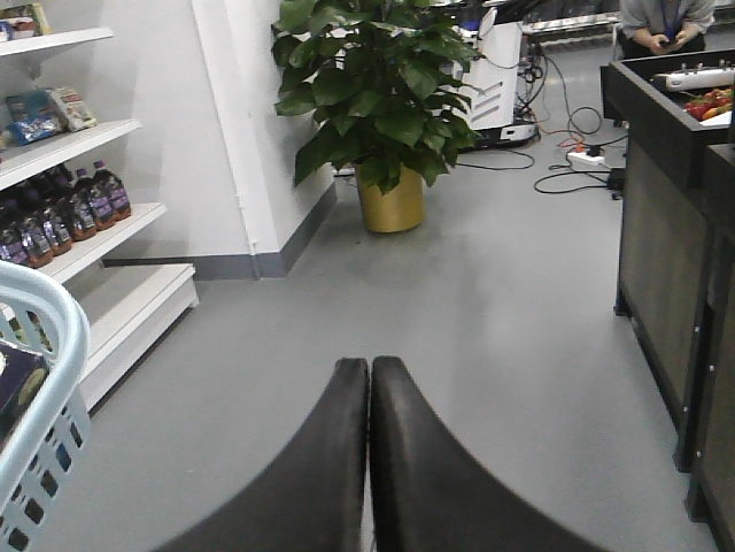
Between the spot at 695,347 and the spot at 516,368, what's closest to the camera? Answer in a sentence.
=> When the spot at 695,347 and the spot at 516,368 are compared by distance to the camera, the closer is the spot at 695,347.
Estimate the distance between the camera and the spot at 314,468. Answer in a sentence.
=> Measured from the camera, the spot at 314,468 is 0.08 metres away.
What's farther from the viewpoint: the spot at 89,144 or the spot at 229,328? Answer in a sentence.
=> Comparing the spot at 229,328 and the spot at 89,144, the more distant object is the spot at 229,328.
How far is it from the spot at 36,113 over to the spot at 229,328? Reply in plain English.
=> Straight-line distance, the spot at 36,113 to the spot at 229,328: 0.96 metres.
